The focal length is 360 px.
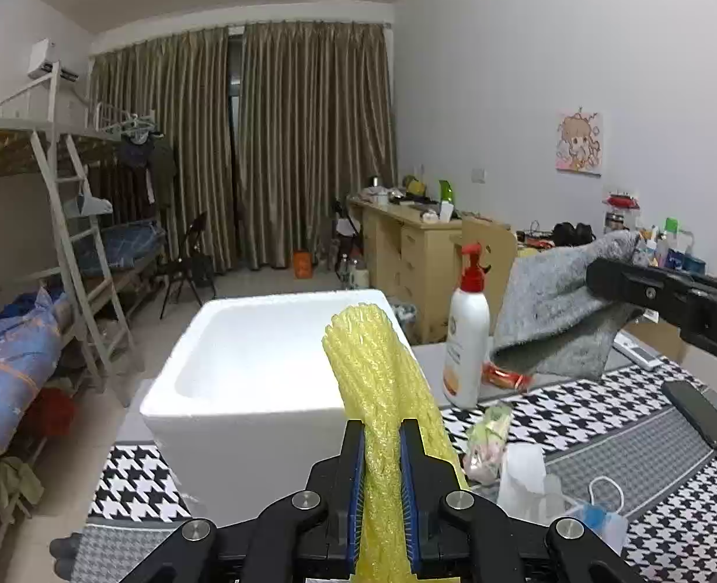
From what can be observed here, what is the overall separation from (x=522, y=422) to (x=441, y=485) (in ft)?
1.219

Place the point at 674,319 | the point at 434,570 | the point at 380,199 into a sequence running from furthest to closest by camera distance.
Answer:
the point at 380,199 > the point at 674,319 > the point at 434,570

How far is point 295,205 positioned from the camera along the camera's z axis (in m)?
3.747

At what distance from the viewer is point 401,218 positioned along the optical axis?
2.177 m

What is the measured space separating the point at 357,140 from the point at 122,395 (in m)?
3.254

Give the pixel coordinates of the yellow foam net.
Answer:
(378, 392)

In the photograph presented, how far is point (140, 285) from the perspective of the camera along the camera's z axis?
2833 millimetres

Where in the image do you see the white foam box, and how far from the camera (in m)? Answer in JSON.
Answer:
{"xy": [267, 363], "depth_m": 0.345}

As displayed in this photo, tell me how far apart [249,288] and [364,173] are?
1.739 m

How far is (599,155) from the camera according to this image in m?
1.265

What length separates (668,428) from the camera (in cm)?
33.1

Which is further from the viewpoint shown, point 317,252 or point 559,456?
point 317,252

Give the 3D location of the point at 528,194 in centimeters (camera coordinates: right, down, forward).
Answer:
(93.1, -56.7, 179.8)

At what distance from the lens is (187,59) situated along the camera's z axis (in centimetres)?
289.2

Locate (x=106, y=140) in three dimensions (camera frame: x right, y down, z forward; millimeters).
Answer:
(-1822, -1156, 1970)

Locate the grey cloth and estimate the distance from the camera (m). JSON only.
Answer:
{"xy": [553, 311], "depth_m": 0.164}

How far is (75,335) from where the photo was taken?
146.5cm

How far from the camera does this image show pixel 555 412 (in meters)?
0.399

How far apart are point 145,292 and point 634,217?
350.3 cm

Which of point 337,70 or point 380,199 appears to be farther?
point 337,70

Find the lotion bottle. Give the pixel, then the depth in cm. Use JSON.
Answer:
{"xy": [466, 340], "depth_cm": 39.4}
